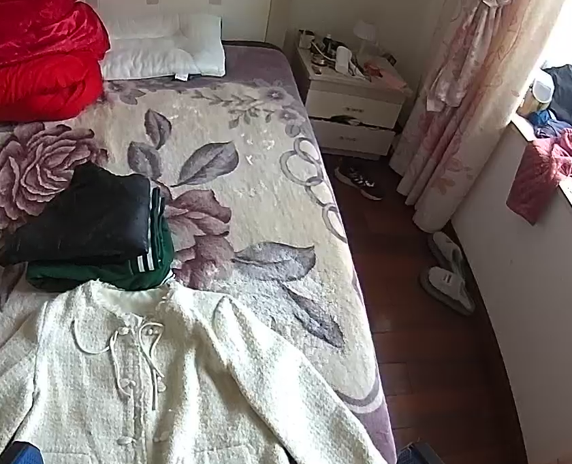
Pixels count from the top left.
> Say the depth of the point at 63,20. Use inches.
Roughly 49.1 in from the viewpoint.
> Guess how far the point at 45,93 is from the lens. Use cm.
Estimated at 122.9 cm.
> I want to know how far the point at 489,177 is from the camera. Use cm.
Maybe 159.7 cm.
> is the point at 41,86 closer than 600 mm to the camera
No
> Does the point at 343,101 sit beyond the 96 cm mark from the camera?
Yes
